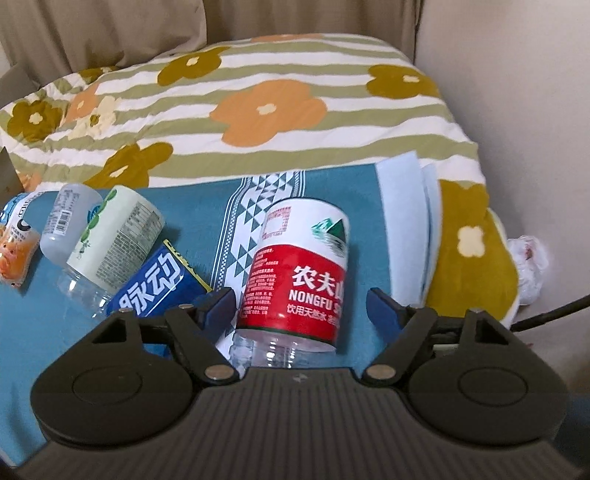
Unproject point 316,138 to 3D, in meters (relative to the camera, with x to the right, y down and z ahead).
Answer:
(0.037, -0.189, 0.543)

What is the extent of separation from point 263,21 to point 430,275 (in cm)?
120.9

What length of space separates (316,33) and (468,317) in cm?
113.9

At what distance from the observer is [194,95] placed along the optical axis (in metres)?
0.687

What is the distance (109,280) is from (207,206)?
0.118m

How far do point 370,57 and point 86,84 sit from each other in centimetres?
133.1

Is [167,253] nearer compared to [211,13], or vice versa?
[167,253]

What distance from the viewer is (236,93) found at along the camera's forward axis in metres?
0.666

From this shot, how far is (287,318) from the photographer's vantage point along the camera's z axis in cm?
13.9

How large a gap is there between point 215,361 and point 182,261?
0.112 meters

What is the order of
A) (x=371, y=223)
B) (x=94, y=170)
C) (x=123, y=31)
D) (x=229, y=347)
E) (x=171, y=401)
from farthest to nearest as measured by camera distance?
1. (x=123, y=31)
2. (x=94, y=170)
3. (x=371, y=223)
4. (x=229, y=347)
5. (x=171, y=401)

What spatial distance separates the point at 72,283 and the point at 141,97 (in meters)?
0.845

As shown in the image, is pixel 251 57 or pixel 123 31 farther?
pixel 123 31

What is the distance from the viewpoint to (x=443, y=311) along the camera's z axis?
282 mm

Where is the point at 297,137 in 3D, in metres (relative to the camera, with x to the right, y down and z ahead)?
(-0.004, -0.194, 0.553)

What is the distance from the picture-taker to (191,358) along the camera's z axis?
0.062 meters

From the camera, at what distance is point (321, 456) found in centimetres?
3.4

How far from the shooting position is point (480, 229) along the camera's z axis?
0.323 metres

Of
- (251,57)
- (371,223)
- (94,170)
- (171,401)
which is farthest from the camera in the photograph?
(251,57)

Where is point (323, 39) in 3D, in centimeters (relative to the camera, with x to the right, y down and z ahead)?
(9.1, -69.2, 81.9)

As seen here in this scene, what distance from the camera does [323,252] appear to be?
0.161 metres

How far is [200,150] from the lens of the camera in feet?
1.885

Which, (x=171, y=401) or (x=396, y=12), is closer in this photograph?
(x=171, y=401)
